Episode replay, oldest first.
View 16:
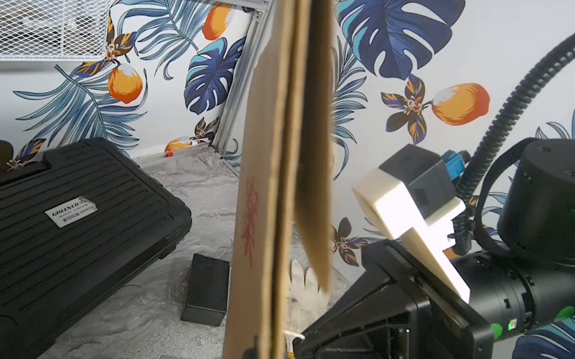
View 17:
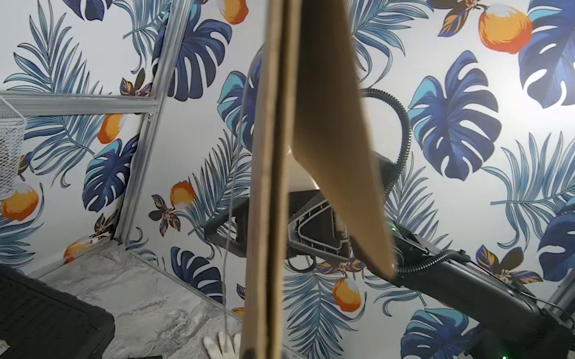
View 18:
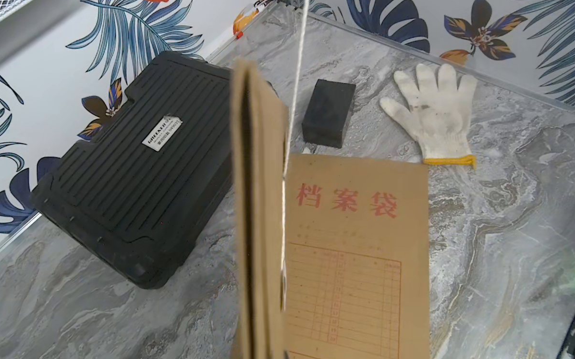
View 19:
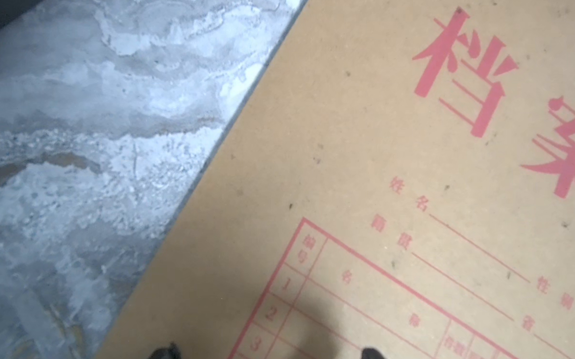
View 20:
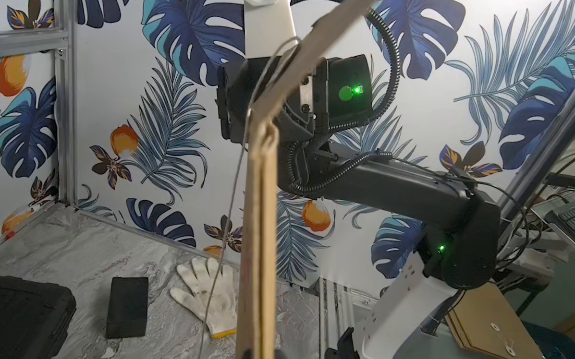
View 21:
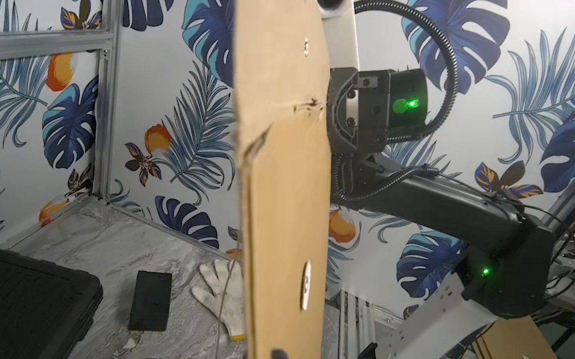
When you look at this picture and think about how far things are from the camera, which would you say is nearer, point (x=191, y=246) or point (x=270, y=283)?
point (x=270, y=283)
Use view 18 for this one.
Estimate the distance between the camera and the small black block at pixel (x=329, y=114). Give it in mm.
556 millimeters
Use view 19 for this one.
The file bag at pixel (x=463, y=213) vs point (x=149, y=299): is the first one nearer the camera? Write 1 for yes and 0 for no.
0
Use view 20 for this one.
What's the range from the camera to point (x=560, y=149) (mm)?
650 millimeters
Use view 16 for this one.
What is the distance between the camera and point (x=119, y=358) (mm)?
443 millimeters
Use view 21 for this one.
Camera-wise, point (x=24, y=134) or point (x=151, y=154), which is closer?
point (x=24, y=134)
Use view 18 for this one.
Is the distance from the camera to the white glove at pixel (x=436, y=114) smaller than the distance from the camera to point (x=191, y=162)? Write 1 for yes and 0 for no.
0
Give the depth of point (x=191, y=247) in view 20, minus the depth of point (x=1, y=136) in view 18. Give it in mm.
427 millimeters
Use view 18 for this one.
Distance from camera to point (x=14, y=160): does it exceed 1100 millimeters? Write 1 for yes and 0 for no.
0
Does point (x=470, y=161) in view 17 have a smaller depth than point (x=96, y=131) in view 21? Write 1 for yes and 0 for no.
1
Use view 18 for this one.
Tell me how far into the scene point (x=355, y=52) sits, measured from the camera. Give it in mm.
682 millimeters
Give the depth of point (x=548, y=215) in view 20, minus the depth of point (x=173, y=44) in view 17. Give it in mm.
-149 millimeters
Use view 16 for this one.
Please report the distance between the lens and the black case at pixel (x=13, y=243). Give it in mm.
419 millimeters
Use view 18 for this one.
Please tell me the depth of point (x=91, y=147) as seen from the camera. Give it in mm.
515 millimeters
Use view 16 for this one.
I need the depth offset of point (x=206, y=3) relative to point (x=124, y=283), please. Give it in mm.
175 millimeters
